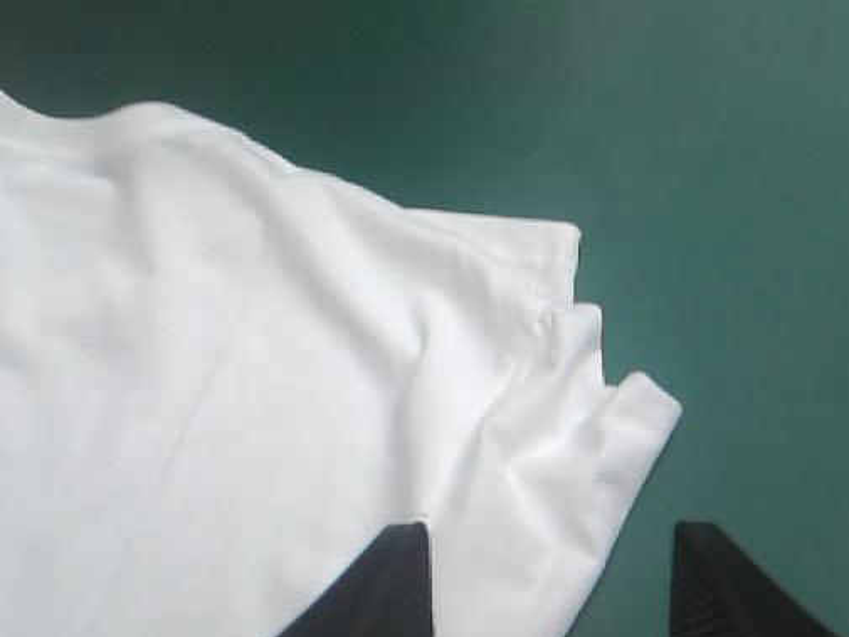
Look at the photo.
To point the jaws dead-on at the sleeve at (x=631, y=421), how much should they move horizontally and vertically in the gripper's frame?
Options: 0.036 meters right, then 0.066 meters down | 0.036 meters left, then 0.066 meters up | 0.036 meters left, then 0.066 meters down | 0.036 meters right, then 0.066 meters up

0.036 meters right, then 0.066 meters down

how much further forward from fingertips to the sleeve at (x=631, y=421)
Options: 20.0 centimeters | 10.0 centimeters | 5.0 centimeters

20.0 centimeters

